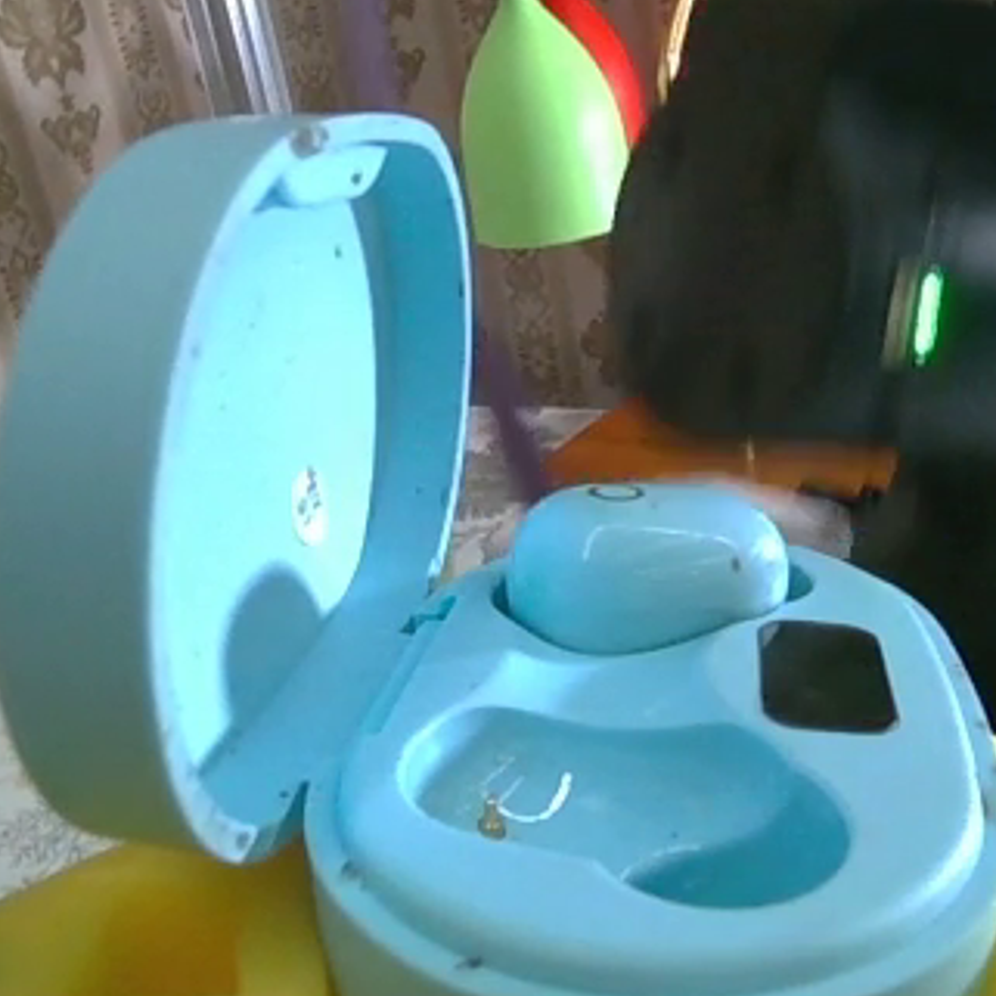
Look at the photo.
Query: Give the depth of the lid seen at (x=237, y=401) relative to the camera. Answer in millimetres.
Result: 74 mm
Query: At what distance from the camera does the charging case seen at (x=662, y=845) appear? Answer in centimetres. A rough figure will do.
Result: 7 cm
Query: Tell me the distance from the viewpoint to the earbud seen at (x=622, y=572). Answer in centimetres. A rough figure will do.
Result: 8 cm
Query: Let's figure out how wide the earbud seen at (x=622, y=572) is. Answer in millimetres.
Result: 12 mm
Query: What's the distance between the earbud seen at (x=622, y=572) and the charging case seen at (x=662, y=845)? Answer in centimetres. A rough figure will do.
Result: 2 cm
